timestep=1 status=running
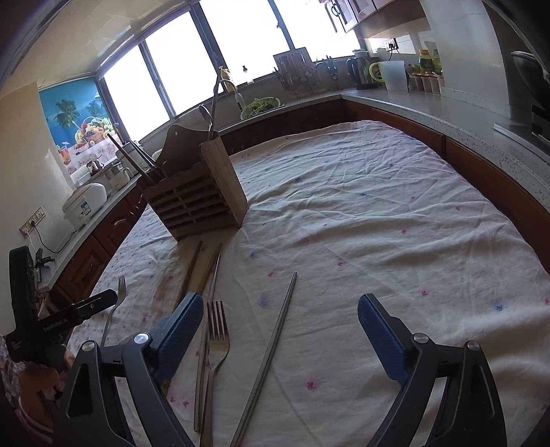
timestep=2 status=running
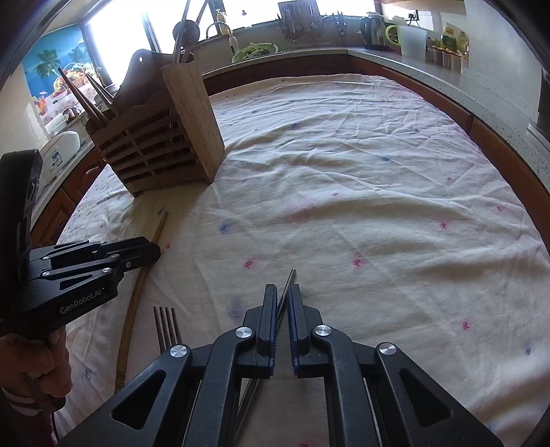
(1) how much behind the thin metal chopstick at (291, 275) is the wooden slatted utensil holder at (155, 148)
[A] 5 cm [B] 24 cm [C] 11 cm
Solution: [A] 5 cm
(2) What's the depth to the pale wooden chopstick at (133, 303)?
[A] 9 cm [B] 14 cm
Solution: [B] 14 cm
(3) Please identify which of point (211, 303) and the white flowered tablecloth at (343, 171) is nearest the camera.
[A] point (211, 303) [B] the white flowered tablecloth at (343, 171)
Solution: [A] point (211, 303)
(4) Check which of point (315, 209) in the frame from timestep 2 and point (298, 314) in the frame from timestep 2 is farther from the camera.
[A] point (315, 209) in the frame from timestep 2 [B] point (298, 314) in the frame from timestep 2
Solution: [A] point (315, 209) in the frame from timestep 2
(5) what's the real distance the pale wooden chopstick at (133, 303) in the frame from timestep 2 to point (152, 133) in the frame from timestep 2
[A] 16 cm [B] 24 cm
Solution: [A] 16 cm
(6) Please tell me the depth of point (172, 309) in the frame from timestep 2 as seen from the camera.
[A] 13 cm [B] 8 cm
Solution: [A] 13 cm
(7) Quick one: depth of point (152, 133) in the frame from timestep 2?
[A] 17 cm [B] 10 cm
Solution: [A] 17 cm
